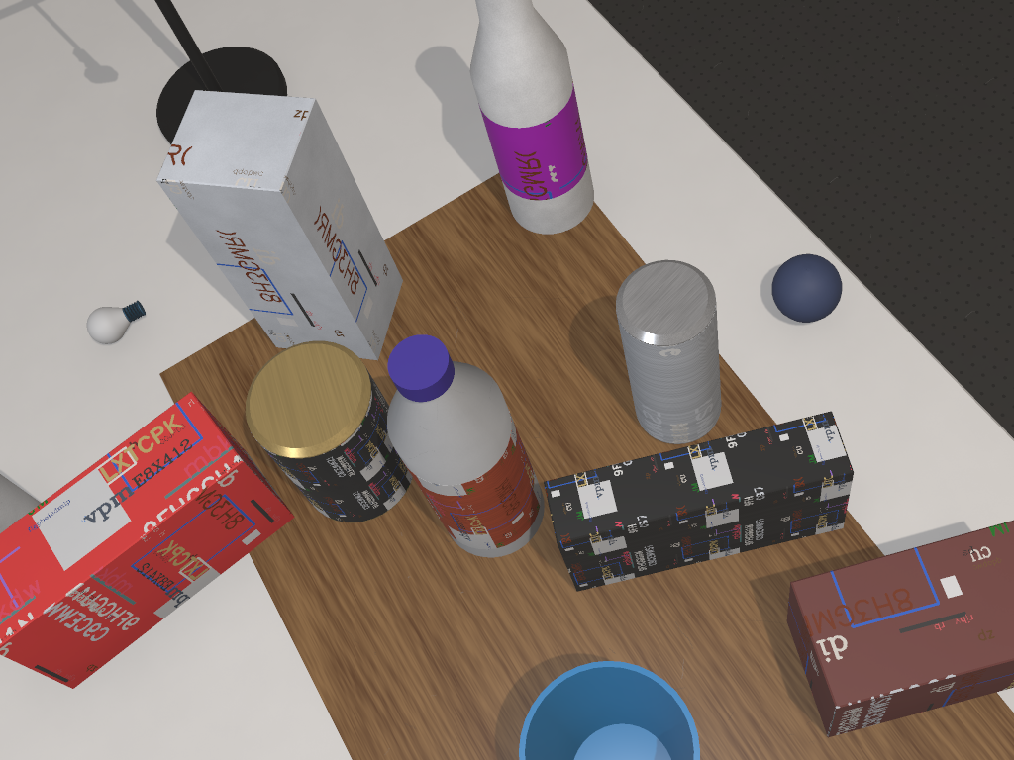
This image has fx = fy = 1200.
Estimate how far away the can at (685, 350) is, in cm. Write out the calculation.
True span ≈ 5.1 cm
Edge pixels: (625, 354), (718, 349)
Span in the image = √((718 − 625)² + (354 − 349)²) = 93 px
Depth = focal length × true span / span in the image = 1200 × 5.1 / 93 = 65.8 cm
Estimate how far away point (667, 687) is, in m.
0.60
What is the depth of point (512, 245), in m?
0.83
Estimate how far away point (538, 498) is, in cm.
71.5
